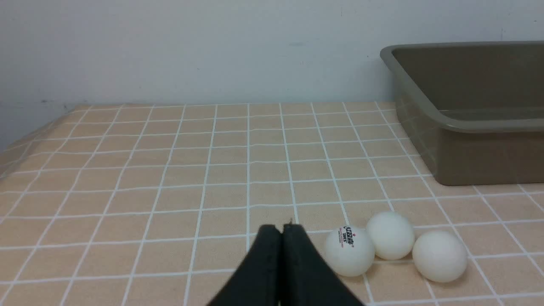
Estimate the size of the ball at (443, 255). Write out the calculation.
True span ≈ 3.8 cm
Edges: (414, 262), (465, 250)
Span in the image = √((465 − 414)² + (262 − 250)²) = 52 px
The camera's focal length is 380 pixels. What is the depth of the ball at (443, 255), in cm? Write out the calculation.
Distance = focal length × true span / span in the image = 380 × 3.8 / 52 = 27.8 cm
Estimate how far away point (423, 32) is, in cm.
52.8
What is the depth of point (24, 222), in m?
0.367
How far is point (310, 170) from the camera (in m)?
0.430
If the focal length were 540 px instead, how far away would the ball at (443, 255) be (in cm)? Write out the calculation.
Distance = focal length × true span / span in the image = 540 × 3.8 / 52 = 39.5 cm
